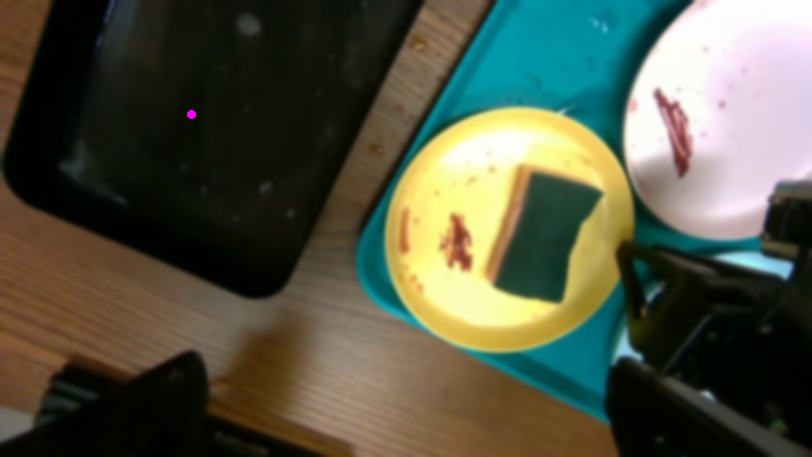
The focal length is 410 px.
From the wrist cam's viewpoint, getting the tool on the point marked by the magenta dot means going up.
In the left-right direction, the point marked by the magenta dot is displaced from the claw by 15 centimetres left.
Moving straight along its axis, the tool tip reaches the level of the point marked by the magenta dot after 22 centimetres.
